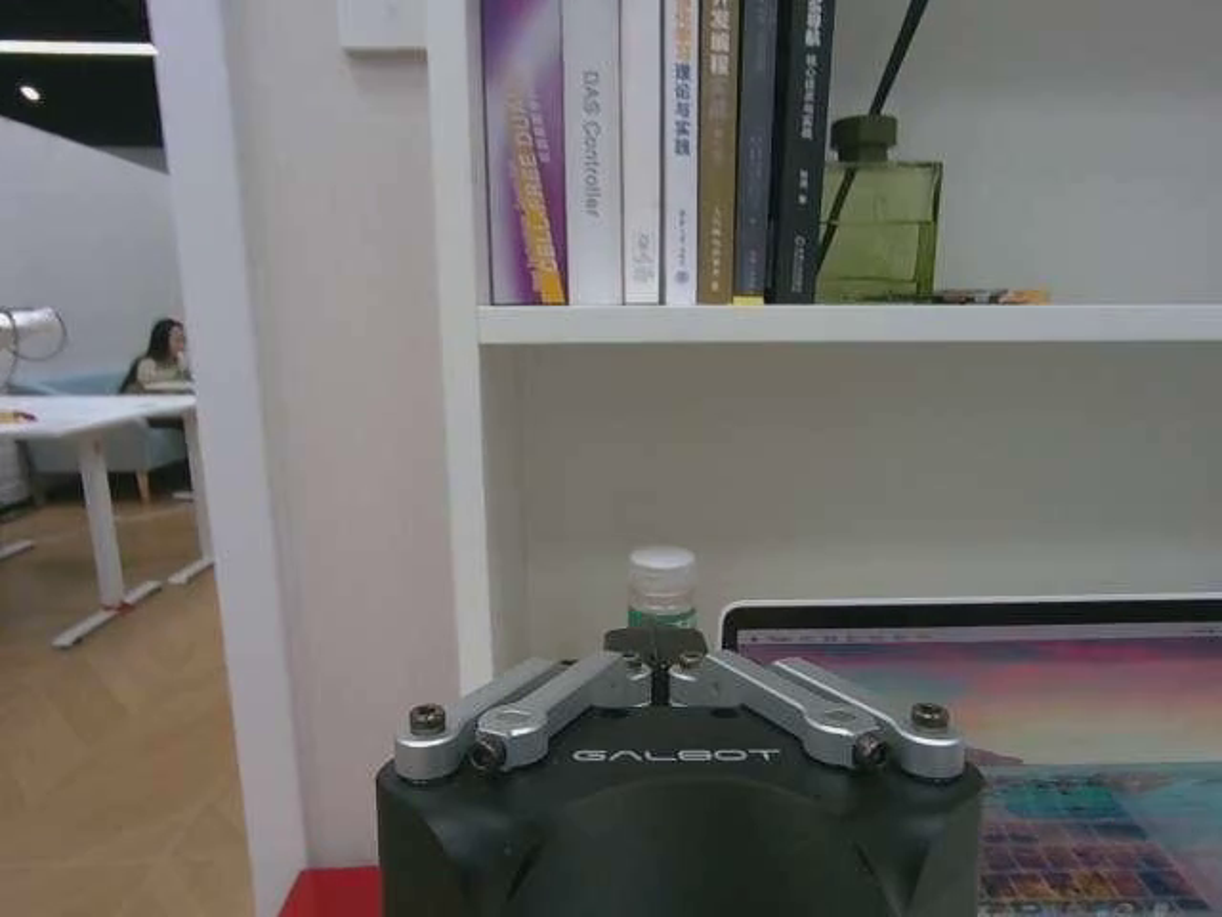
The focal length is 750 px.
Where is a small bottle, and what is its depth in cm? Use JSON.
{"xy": [659, 572], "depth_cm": 43.3}
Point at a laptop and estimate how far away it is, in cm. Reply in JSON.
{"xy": [1083, 702], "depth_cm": 35.4}
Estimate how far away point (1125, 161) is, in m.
0.608
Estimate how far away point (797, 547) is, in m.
0.660
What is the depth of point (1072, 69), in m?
0.591
